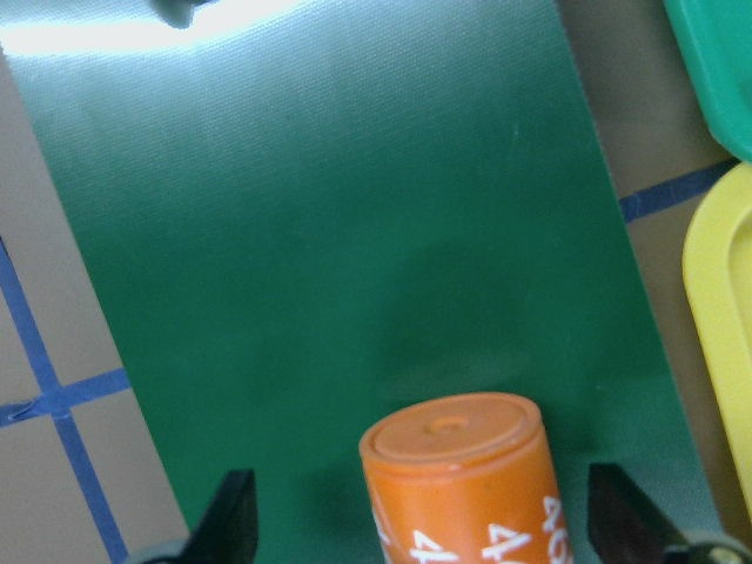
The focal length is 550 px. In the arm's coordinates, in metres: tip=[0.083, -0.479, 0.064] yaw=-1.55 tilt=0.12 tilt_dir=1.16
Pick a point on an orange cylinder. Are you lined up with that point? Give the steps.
Orange cylinder: pixel (458, 467)
Where the gripper would land: (418, 478)
Gap right in the picture ≈ 0.011 m
Gap up in the picture ≈ 0.020 m
Picture right, in the arm's axes = (cos(yaw), sin(yaw)) = (cos(-1.55), sin(-1.55)) = (0.021, -1.000)
Picture up, in the arm's axes = (-sin(yaw), cos(yaw)) = (1.000, 0.021)
Move = gap right · picture right + gap up · picture up = 0.011 · (0.021, -1.000) + 0.020 · (1.000, 0.021) = (0.020, -0.011) m
New position = tip + move = (0.083, -0.479) + (0.020, -0.011) = (0.103, -0.490) m
Distance to move = √(0.020² + (-0.011)²) = 0.023 m
Lined up (within 0.02 m)? 0.023 ≥ 0.02, so no
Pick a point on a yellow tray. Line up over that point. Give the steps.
Yellow tray: pixel (719, 237)
Where the gripper would land: (418, 478)
Gap right in the picture ≈ 0.098 m
Gap up in the picture ≈ 0.069 m
Picture right, in the arm's axes = (cos(yaw), sin(yaw)) = (cos(-1.55), sin(-1.55)) = (0.021, -1.000)
Picture up, in the arm's axes = (-sin(yaw), cos(yaw)) = (1.000, 0.021)
Move = gap right · picture right + gap up · picture up = 0.098 · (0.021, -1.000) + 0.069 · (1.000, 0.021) = (0.071, -0.097) m
New position = tip + move = (0.083, -0.479) + (0.071, -0.097) = (0.154, -0.576) m
Distance to move = √(0.071² + (-0.097)²) = 0.120 m
Already lined up (within 0.02 m)? 0.120 ≥ 0.02, so no
